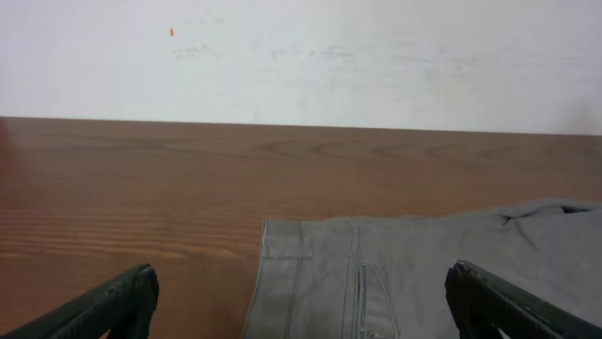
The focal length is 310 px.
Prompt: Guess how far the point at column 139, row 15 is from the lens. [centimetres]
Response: roughly 49.7 centimetres

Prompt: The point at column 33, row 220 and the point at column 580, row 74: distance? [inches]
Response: roughly 35.4 inches

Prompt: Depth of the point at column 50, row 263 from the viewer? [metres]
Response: roughly 0.294 metres

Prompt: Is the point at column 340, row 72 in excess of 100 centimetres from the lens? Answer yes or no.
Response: no

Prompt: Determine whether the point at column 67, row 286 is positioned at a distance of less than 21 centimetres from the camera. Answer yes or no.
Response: no

